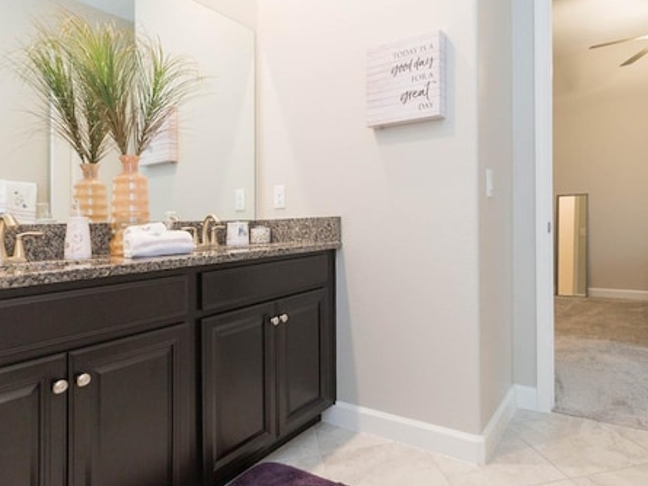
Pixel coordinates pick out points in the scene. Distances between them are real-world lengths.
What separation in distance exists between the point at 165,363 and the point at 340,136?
3.96 feet

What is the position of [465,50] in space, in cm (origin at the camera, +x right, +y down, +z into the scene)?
(57, -77, 165)

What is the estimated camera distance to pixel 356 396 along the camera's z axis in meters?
2.01

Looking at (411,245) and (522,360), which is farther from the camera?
(522,360)

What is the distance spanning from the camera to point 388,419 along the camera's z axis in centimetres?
191

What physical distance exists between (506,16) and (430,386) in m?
1.78

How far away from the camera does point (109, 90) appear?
1.67m

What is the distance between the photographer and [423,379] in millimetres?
1808

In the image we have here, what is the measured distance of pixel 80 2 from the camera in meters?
1.66

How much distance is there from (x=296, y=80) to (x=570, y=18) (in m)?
3.46

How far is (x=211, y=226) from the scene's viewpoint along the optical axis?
6.80 ft

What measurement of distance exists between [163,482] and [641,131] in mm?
5755

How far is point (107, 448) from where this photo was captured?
3.95 ft

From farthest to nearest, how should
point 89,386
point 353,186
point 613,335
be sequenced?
point 613,335, point 353,186, point 89,386

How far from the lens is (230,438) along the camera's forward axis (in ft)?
5.11

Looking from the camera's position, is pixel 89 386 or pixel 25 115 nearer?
pixel 89 386

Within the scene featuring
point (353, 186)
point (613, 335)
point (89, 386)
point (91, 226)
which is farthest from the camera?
point (613, 335)

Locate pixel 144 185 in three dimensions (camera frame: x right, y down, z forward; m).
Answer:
(-0.70, -0.23, 1.75)

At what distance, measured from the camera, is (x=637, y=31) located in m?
4.16

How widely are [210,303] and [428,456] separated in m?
1.08

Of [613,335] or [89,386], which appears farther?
[613,335]

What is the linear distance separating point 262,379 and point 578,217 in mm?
4952

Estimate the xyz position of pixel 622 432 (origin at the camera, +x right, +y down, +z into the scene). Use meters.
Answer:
(1.35, 0.85, 1.85)
